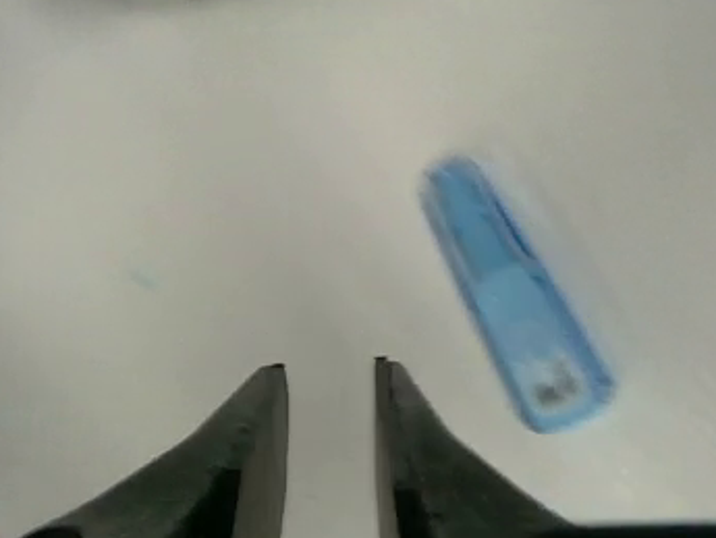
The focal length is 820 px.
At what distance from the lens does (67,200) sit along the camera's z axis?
32.6 cm

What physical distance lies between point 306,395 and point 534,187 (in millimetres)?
102

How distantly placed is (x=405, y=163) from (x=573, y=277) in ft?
0.21

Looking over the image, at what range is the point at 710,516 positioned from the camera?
22.6cm

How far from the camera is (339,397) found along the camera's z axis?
0.897 ft

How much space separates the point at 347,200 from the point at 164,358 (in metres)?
0.09

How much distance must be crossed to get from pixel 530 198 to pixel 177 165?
13.2cm

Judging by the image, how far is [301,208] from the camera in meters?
0.28

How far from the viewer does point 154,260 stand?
1.007ft

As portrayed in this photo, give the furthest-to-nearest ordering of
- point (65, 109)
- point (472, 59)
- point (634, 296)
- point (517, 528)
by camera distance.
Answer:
1. point (65, 109)
2. point (472, 59)
3. point (634, 296)
4. point (517, 528)

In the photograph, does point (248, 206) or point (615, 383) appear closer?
point (615, 383)

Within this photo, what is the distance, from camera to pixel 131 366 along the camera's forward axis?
30.9 centimetres

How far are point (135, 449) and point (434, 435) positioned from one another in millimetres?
226

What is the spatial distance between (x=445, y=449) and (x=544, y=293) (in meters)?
0.15

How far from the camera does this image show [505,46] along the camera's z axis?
0.837 ft

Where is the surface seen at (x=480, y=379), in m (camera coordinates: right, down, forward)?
(0.038, 0.034, 0.254)

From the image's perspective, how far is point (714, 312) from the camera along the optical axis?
22.7 cm

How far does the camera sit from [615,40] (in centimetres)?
24.1

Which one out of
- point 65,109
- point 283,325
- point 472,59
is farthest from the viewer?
point 65,109

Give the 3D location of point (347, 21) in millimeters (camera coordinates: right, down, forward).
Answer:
(-4, -83, 278)

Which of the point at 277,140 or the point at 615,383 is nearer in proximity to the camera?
the point at 615,383

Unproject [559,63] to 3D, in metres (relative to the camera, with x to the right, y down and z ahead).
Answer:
(0.061, -0.062, 0.248)
